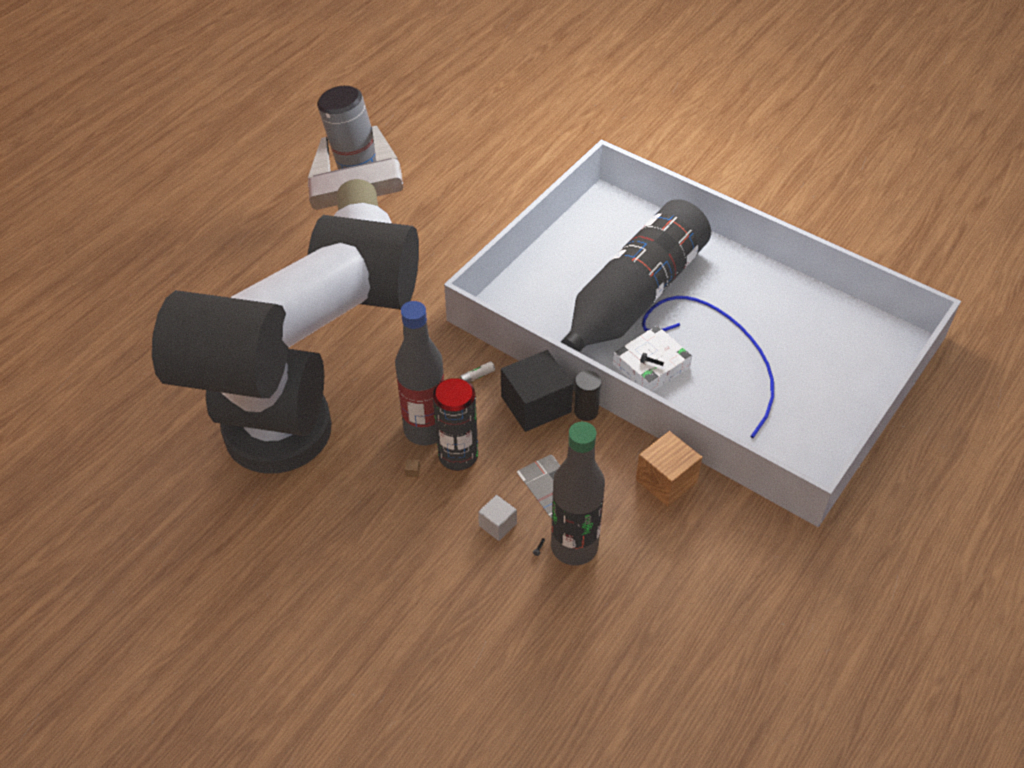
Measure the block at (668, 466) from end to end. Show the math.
Real size ≈ 7.7 cm
Endpoints: (649, 490), (687, 445)
Size in the image = √((687 − 649)² + (490 − 445)²) = 59 px
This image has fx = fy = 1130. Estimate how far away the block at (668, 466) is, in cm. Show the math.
Distance from the camera = focal length × real size / size in the image = 1130 × 7.7 / 59 = 147.5 cm
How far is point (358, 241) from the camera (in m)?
1.419
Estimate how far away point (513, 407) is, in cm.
153.3
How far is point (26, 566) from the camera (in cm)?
139.9
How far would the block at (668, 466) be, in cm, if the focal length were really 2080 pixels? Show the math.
Distance from the camera = focal length × real size / size in the image = 2080 × 7.7 / 59 = 271.5 cm
